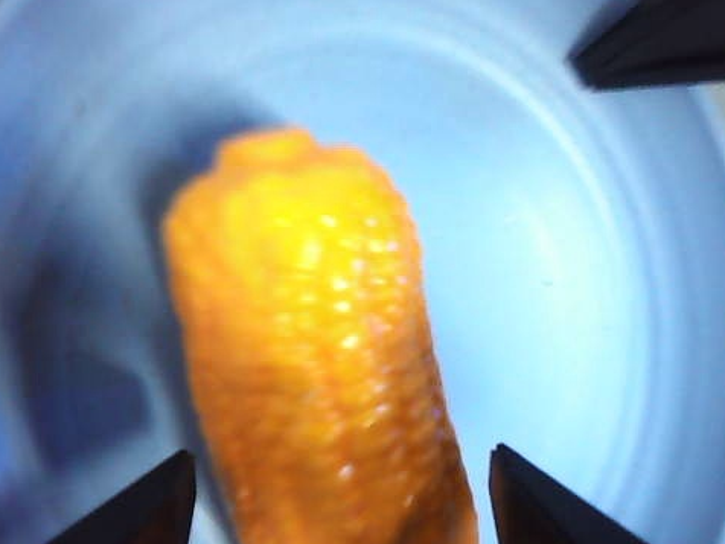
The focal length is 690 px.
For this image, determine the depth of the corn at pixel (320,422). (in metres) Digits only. 0.127
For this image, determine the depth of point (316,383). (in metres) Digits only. 0.127
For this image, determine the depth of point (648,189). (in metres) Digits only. 0.240
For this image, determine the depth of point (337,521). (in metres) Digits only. 0.127
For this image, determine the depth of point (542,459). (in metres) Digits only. 0.202
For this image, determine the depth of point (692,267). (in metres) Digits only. 0.268
